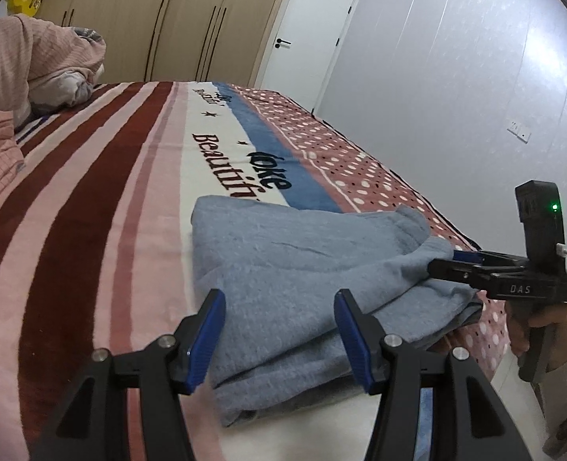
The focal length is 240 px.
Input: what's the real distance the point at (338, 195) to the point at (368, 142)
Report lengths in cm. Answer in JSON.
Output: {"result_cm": 207.1}
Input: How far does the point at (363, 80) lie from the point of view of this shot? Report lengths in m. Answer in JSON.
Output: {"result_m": 2.067}
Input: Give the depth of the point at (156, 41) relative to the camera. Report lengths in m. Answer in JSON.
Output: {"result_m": 1.204}
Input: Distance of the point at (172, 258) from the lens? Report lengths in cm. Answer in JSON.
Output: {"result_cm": 19.9}
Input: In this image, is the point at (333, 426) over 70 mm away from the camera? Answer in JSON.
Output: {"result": true}
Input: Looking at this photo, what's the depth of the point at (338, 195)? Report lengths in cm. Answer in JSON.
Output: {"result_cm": 37.8}
